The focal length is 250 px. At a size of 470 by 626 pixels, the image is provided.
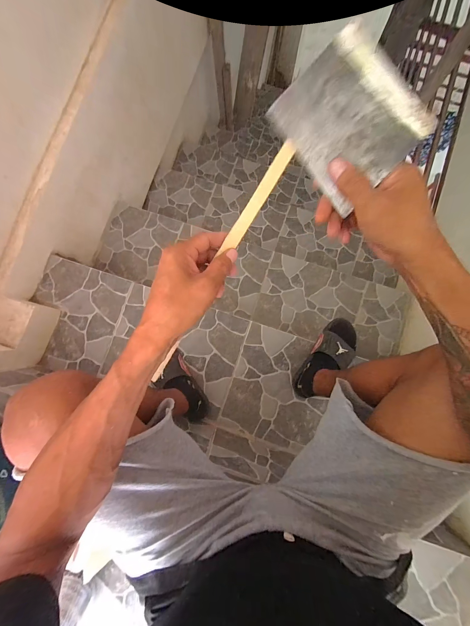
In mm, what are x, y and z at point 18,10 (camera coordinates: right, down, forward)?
(-514, -718, 590)

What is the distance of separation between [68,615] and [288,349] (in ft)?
2.279

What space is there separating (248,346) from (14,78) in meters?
0.916

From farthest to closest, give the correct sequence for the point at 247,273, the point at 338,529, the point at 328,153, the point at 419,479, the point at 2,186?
the point at 247,273
the point at 2,186
the point at 338,529
the point at 419,479
the point at 328,153

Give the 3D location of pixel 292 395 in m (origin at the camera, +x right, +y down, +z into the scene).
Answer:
(0.171, 0.246, 0.745)

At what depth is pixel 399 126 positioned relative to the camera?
0.707 ft

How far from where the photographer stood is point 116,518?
0.301 metres

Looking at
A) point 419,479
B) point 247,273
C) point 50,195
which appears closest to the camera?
point 419,479

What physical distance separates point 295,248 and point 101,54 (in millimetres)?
952

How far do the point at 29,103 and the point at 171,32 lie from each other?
753 millimetres

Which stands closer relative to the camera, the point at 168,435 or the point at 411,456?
the point at 411,456

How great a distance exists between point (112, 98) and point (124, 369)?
1.030 m

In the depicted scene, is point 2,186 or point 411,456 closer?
point 411,456

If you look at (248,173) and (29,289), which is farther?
(248,173)

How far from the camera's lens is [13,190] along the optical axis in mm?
682

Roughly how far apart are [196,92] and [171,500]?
1.796 metres

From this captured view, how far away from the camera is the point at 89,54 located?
2.404ft

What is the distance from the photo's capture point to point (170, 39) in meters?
1.021

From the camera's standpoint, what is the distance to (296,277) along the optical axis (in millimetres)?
974

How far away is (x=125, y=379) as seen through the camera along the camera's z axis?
0.235 m

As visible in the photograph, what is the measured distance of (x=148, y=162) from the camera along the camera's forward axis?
111.9 centimetres

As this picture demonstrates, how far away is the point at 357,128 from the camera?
9.17 inches

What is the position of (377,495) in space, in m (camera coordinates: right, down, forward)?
(0.188, 0.240, 0.328)
